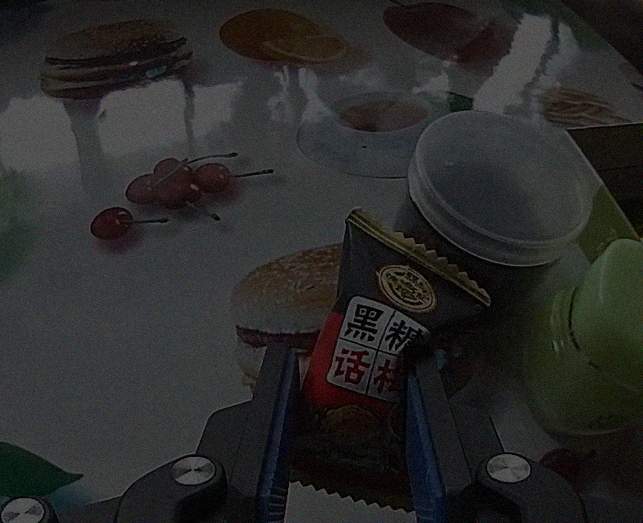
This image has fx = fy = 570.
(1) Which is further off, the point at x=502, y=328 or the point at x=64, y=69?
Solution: The point at x=64, y=69
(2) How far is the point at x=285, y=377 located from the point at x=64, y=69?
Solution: ~0.271 metres
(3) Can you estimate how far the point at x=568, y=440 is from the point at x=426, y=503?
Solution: ~0.145 metres
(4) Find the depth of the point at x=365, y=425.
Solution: ~0.111 metres
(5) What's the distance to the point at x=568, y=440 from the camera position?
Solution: ~0.198 metres
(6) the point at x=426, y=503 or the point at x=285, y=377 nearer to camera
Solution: The point at x=426, y=503
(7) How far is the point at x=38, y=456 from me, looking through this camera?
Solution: ~0.172 metres
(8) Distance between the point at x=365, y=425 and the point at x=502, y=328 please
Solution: ~0.132 metres
